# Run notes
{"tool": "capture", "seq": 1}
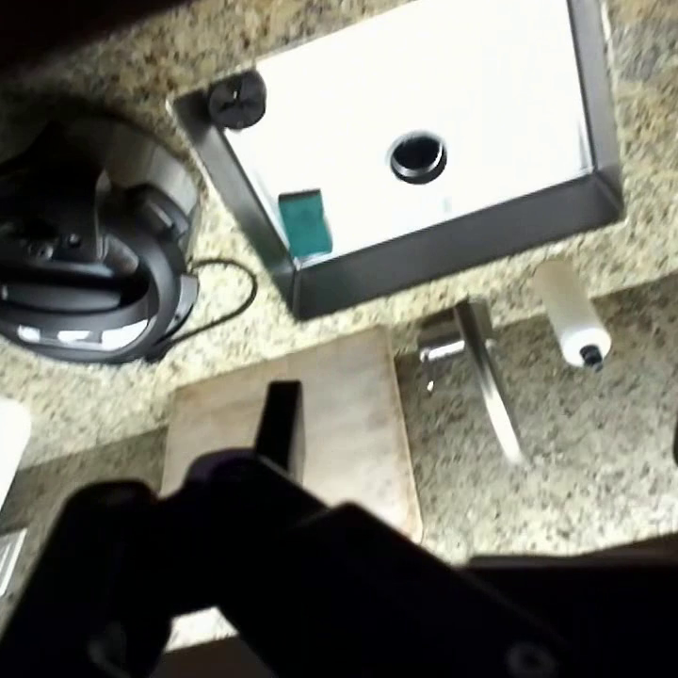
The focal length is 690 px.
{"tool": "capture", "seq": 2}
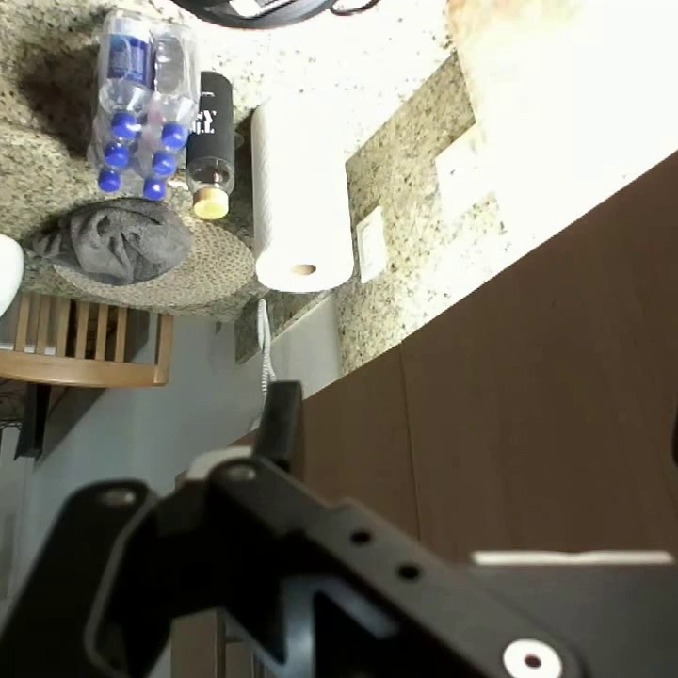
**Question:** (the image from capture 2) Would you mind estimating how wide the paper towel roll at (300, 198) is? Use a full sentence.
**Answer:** The physical width of the paper towel roll at (300, 198) comes out to 0.155 metres.

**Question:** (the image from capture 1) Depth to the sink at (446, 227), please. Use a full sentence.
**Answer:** The sink at (446, 227) sits 1.161 metres from the camera.

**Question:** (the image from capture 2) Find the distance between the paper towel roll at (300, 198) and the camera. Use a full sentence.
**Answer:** The camera's distance to the paper towel roll at (300, 198) comes out to 1.077 metres.

